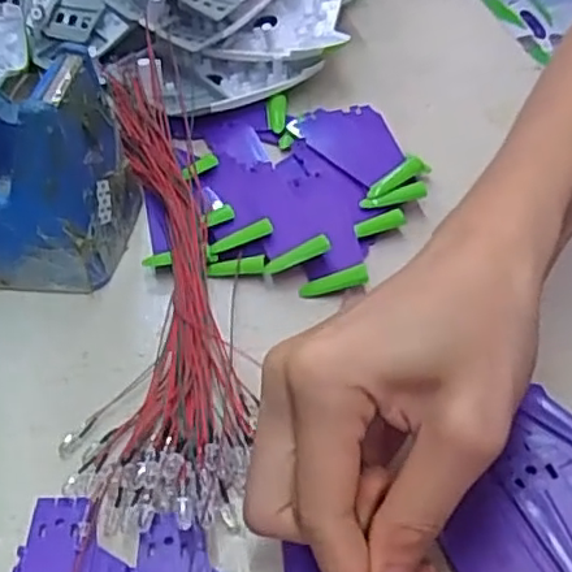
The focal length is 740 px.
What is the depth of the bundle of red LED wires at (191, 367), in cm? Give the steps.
Endpoints: (134, 72), (92, 537)
Physical span: about 21.8 cm
Span in pixels = sqrt((134 - 92)^2 + (537 - 72)^2) = 467 px
Distance from the camera = focal length * physical span / span in pixels = 740 * 21.8 / 467 = 34.5 cm
